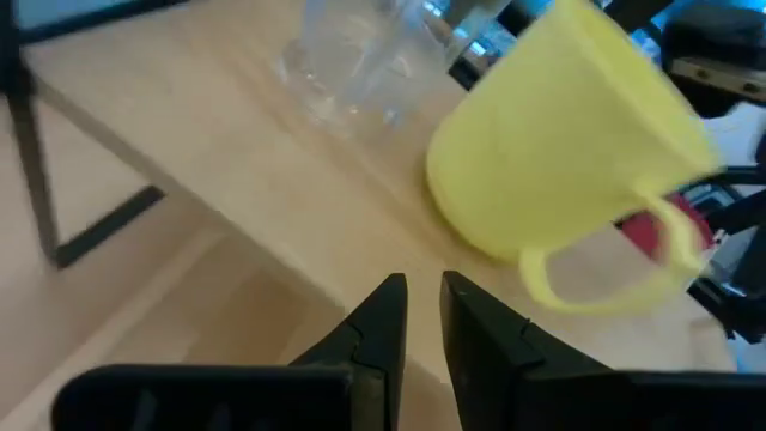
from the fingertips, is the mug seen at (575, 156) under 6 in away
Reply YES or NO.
YES
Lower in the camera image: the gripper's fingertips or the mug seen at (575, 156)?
the gripper's fingertips
